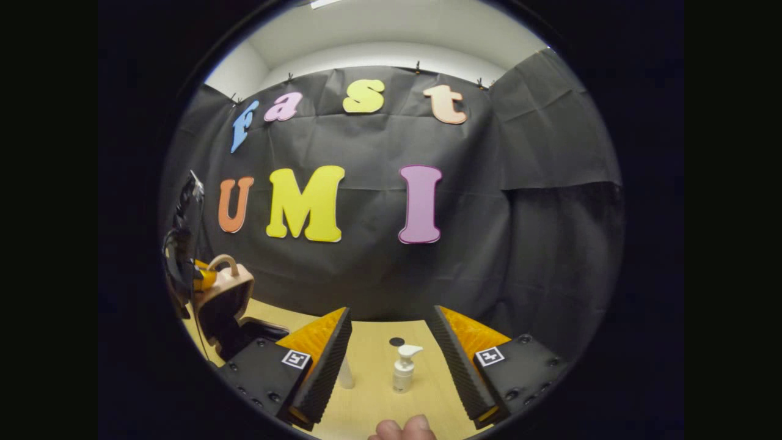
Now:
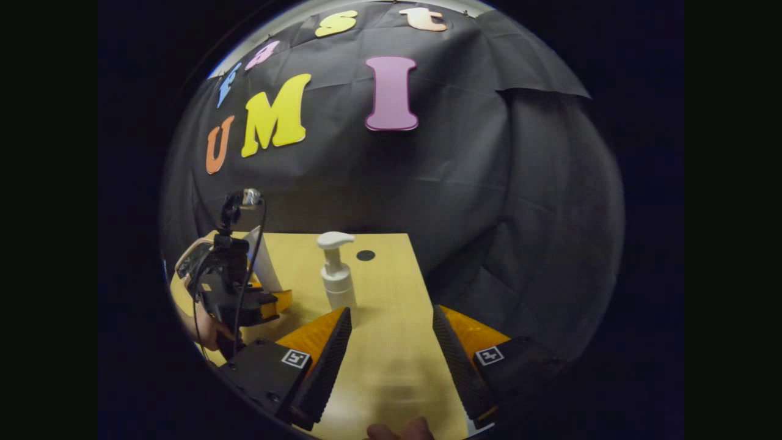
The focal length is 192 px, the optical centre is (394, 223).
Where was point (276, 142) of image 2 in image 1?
[309, 235]
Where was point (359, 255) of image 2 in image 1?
[391, 342]
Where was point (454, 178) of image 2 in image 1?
[465, 275]
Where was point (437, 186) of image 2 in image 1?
[451, 283]
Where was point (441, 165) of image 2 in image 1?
[455, 266]
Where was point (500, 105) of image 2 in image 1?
[505, 204]
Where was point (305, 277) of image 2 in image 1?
[354, 362]
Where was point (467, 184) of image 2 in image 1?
[474, 278]
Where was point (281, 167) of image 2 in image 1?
[314, 260]
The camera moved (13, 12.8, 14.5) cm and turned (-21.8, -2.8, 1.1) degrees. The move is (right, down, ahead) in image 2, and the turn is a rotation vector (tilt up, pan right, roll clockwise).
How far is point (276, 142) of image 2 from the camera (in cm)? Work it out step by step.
In image 1: (309, 235)
Lens distortion: too large to triangulate
Depth ≈ 52.1 cm
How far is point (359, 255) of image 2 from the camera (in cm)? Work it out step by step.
In image 1: (391, 342)
Lens distortion: too large to triangulate
Depth ≈ 52.2 cm
